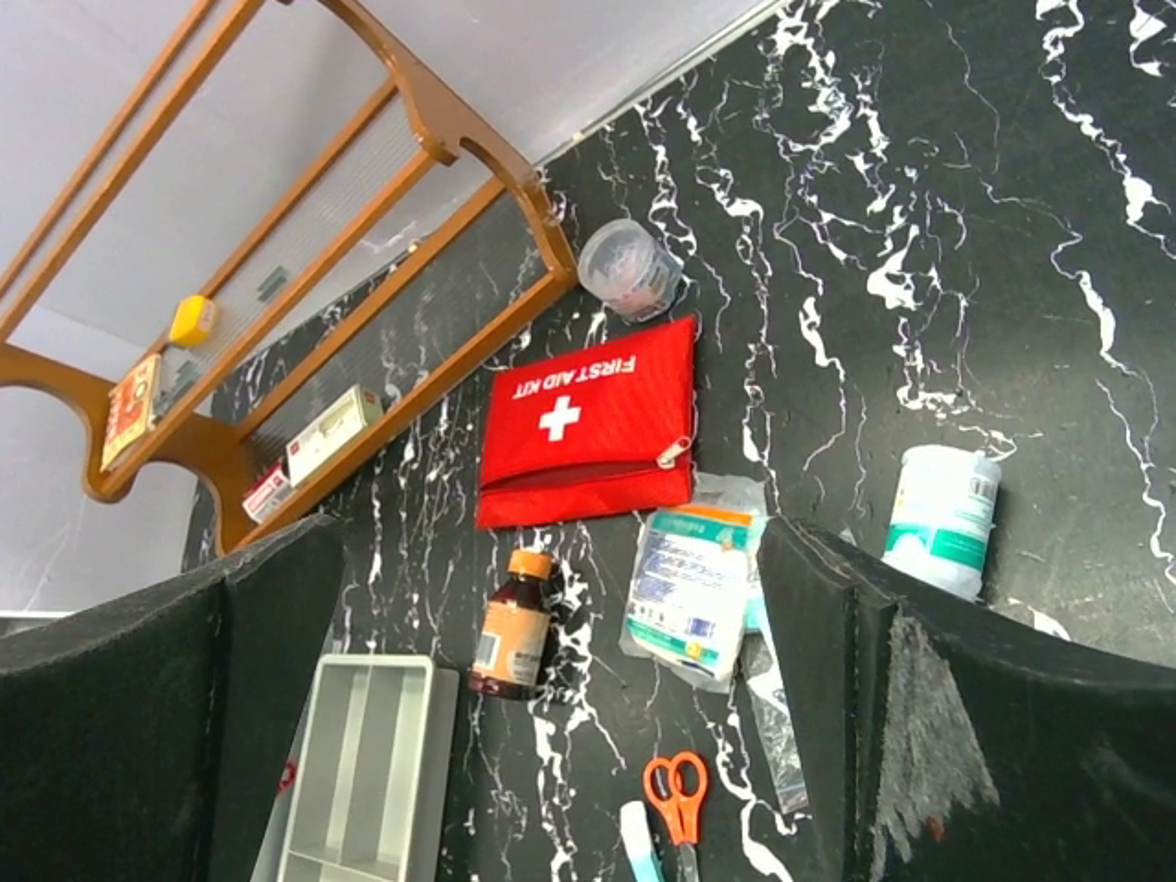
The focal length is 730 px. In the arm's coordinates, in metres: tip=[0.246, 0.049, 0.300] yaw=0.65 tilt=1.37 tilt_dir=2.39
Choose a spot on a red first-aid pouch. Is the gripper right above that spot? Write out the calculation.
Red first-aid pouch: at (590, 430)
Where the gripper would land: (922, 670)
Error right in the picture ≈ -0.179 m
Error up in the picture ≈ 0.174 m
Picture right, in the arm's axes = (cos(yaw), sin(yaw)) = (cos(0.65), sin(0.65)) = (0.796, 0.605)
Picture up, in the arm's axes = (-sin(yaw), cos(yaw)) = (-0.605, 0.796)
Move = error right · picture right + error up · picture up = -0.179 · (0.796, 0.605) + 0.174 · (-0.605, 0.796) = (-0.248, 0.030) m
Goal = tip + move = (0.246, 0.049) + (-0.248, 0.030) = (-0.002, 0.079) m
Length of the move = √((-0.248)² + 0.030²) = 0.250 m
Lined up (within 0.02 m)? 0.250 ≥ 0.02, so no
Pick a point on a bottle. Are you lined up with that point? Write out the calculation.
Bottle: at (508, 660)
Where the gripper would land: (922, 670)
Error right in the picture ≈ -0.246 m
Error up in the picture ≈ 0.024 m
Picture right, in the arm's axes = (cos(yaw), sin(yaw)) = (cos(0.65), sin(0.65)) = (0.796, 0.605)
Picture up, in the arm's axes = (-sin(yaw), cos(yaw)) = (-0.605, 0.796)
Move = error right · picture right + error up · picture up = -0.246 · (0.796, 0.605) + 0.024 · (-0.605, 0.796) = (-0.210, -0.130) m
Goal = tip + move = (0.246, 0.049) + (-0.210, -0.130) = (0.036, -0.081) m
Length of the move = √((-0.210)² + (-0.130)²) = 0.247 m
Lined up (within 0.02 m)? 0.247 ≥ 0.02, so no
